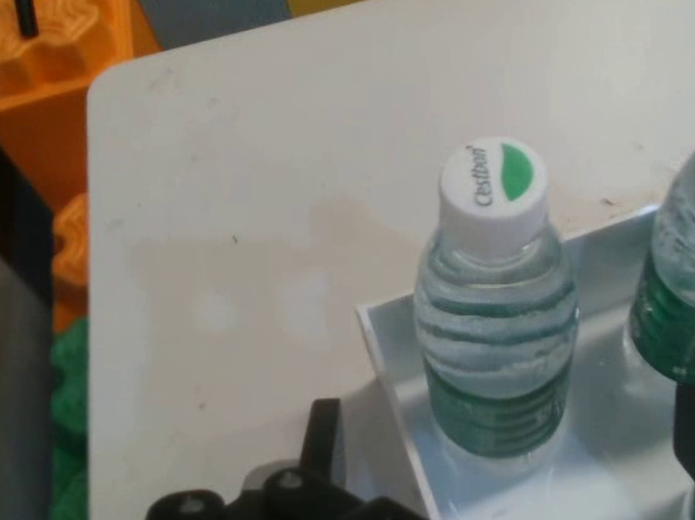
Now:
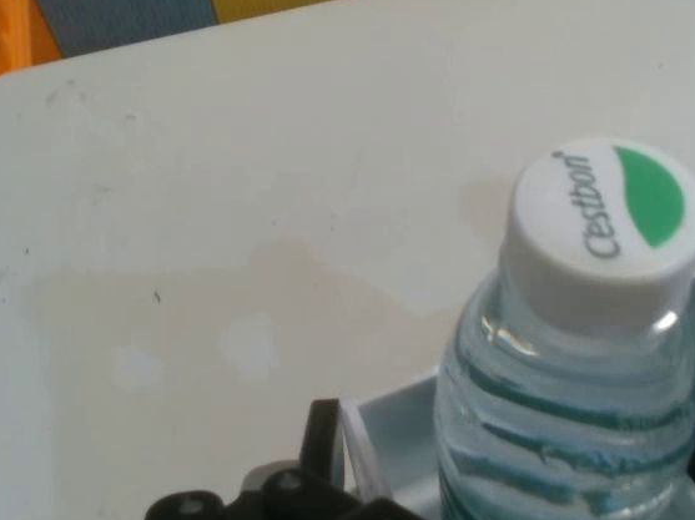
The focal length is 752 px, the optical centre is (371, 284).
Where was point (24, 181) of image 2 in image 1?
[134, 152]
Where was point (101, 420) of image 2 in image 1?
[194, 332]
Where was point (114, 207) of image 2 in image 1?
[202, 173]
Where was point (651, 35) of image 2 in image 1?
[649, 27]
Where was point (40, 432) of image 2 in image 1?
[151, 338]
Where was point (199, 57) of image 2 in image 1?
[269, 50]
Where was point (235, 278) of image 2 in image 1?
[293, 229]
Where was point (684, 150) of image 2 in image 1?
[663, 128]
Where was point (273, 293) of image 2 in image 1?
[322, 241]
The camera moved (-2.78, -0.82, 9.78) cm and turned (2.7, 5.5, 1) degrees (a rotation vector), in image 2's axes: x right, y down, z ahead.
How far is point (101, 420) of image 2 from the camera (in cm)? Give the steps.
In image 1: (194, 332)
Lens distortion: small
Without the rotation = (194, 332) rotated by (-2.7, -5.5, -1) degrees = (116, 373)
Parallax in y = 373 - 420 = -47 px
Pixels from centre = 373 - 284 = 89 px
Depth = (focal length * move down - pixels from centre * move ahead) / parallax = (752 * (-0.82) - 89 * 9.78) / (-47) = (-616.64 - 870.42) / (-47) = -1487.06 / (-47) = 31.6 cm
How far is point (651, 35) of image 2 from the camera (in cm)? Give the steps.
In image 1: (649, 27)
Lens distortion: small
Without the rotation = (649, 27) rotated by (-2.7, -5.5, -1) degrees = (562, 69)
Parallax in x = 562 - 651 = -89 px
Pixels from centre = 562 - 371 = 191 px
Depth = (focal length * move right - pixels from centre * move ahead) / parallax = (752 * (-2.78) - 191 * 9.78) / (-89) = (-2090.56 - 1867.98) / (-89) = -3958.54 / (-89) = 44.5 cm
